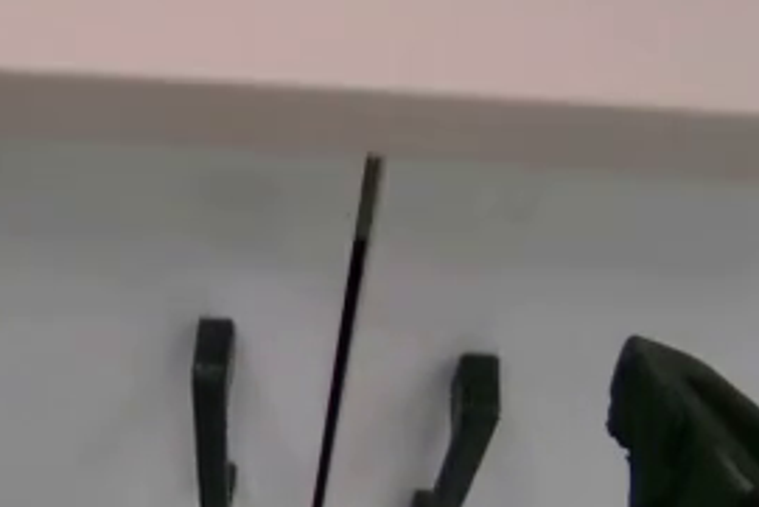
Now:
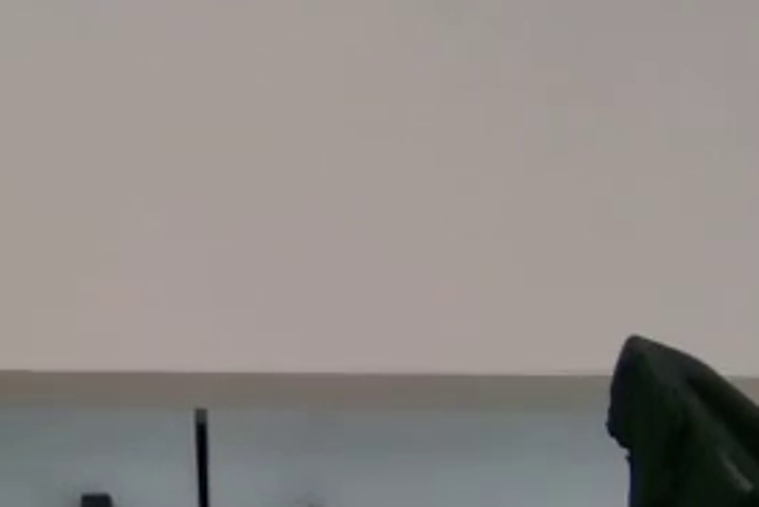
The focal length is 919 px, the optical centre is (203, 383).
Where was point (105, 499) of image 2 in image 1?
[227, 328]
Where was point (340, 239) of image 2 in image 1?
out of view
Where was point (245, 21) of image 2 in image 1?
out of view
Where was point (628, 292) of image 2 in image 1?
out of view
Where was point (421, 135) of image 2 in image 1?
out of view
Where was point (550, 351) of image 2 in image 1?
out of view
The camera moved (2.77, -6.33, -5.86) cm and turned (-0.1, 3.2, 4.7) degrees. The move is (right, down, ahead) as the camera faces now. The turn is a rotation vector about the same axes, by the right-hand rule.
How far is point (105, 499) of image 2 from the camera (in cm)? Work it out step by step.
Match in image 1: (227, 328)
Lens distortion: small
With the camera's turn undone = (227, 328) rotated by (0.1, -3.2, -4.7) degrees = (171, 327)
Disparity in y = 327 - 499 = -172 px
Pixels from centre = 327 - 383 = -56 px
Depth = (focal length × move down - pixels from centre × move ahead) / disparity = (919 × (-6.33) - (-56) × (-5.86)) / (-172) = (-5817.27 - 328.16) / (-172) = -6145.43 / (-172) = 35.7 cm
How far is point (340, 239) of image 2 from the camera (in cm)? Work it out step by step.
Match in image 1: out of view, so can't triangulate
Depth by eye ≈ 29.3 cm
